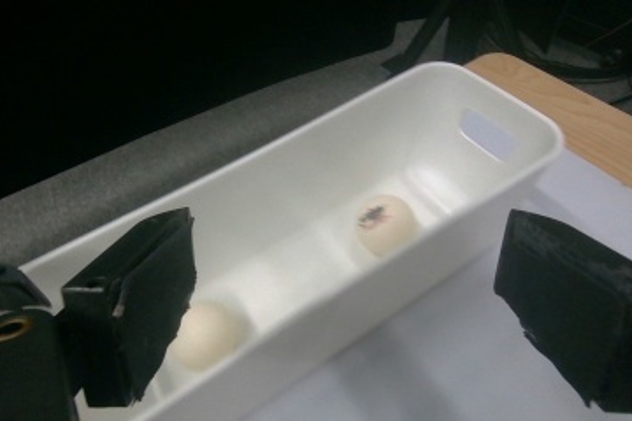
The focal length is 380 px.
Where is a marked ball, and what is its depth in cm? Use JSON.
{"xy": [385, 225], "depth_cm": 24.1}
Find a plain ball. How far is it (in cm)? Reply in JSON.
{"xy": [206, 335], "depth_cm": 21.7}
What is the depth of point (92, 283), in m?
0.061
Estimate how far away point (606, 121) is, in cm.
34.7
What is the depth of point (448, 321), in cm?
23.8
